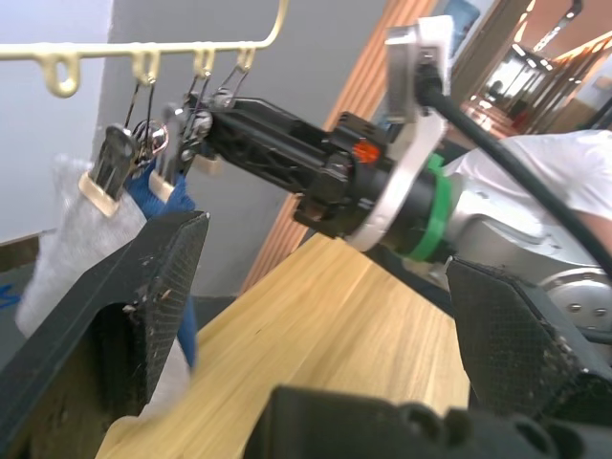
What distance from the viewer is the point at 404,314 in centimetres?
51.6

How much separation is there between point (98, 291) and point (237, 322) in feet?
1.143

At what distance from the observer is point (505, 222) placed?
0.195m

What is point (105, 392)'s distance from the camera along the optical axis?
0.066 m

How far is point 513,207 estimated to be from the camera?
203mm

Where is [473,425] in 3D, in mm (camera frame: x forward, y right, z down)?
(48, 22, 25)

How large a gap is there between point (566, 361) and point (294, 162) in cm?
13.5

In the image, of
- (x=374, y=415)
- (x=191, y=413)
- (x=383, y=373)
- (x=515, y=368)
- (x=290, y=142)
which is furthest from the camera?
(x=383, y=373)

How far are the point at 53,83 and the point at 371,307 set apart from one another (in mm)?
446

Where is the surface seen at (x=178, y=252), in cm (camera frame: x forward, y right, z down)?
(7.7, -2.6, 0.5)

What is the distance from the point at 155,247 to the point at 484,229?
172mm

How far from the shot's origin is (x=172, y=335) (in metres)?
0.079

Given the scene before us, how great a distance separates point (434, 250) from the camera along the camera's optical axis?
202 millimetres

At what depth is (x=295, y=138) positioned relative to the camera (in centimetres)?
18.6

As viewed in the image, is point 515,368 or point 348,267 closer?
point 515,368

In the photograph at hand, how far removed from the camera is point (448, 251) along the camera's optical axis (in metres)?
0.204

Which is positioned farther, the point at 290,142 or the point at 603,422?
the point at 290,142

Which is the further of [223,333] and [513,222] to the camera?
[223,333]

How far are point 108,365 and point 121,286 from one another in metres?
0.015

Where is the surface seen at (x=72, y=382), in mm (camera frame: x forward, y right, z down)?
(57, -36, 24)

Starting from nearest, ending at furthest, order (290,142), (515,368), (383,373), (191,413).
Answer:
(515,368) < (290,142) < (191,413) < (383,373)

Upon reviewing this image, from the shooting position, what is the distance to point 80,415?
0.060 meters

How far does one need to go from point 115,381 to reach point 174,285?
0.020 metres
